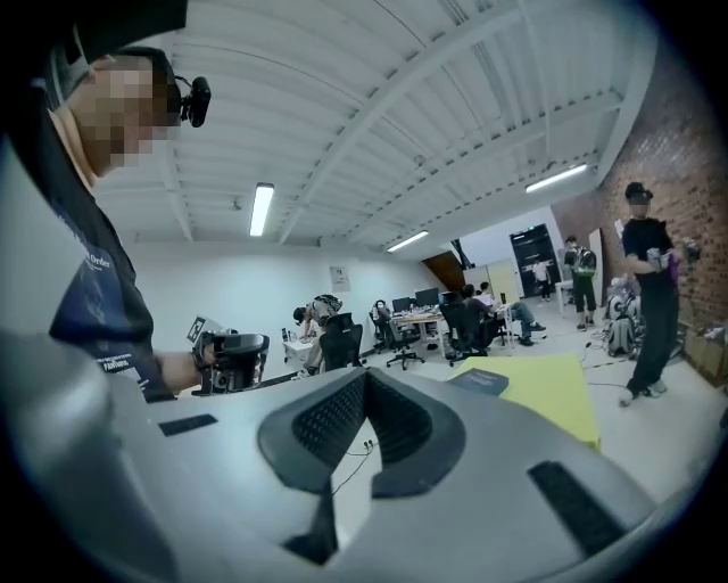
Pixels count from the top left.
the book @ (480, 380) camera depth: 570 mm
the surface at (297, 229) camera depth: 3390 mm
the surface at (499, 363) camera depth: 736 mm
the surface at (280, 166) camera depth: 1725 mm
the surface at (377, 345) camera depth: 4134 mm
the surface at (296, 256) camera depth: 3514 mm
